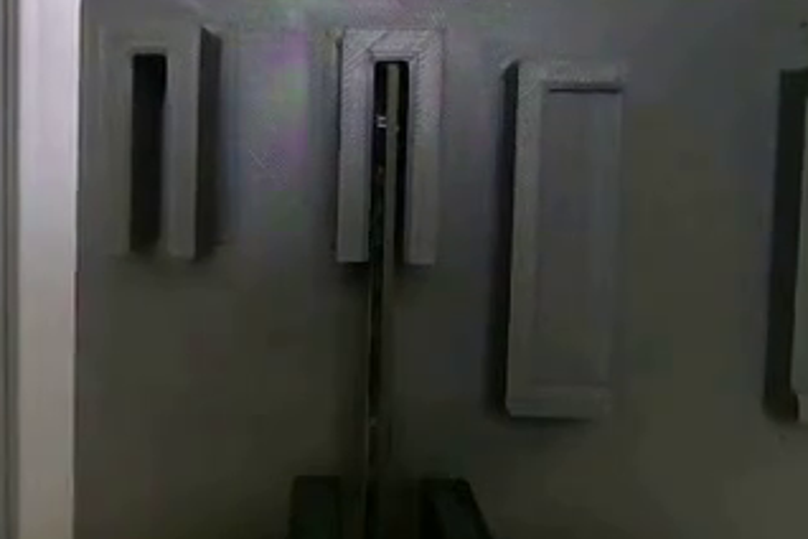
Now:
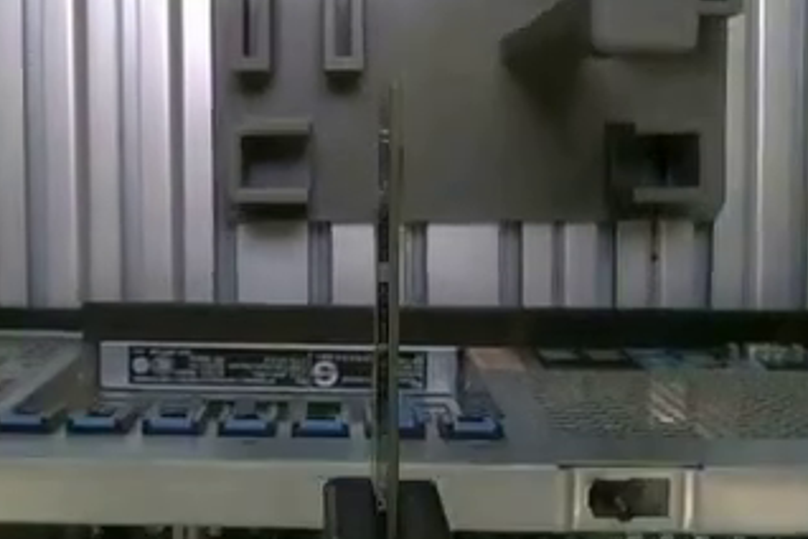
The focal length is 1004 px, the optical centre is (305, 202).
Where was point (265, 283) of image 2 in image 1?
out of view
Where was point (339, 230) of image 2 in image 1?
out of view
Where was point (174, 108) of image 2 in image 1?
out of view
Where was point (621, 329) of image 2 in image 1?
out of view
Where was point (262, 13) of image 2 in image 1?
out of view
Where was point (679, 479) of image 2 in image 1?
out of view
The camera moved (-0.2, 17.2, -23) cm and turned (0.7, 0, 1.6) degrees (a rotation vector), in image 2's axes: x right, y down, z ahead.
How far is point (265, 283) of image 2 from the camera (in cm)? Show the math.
In image 1: out of view, so can't triangulate
Estimated depth ≈ 41.6 cm
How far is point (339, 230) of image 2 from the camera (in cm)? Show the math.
In image 1: out of view, so can't triangulate
Estimated depth ≈ 41.6 cm
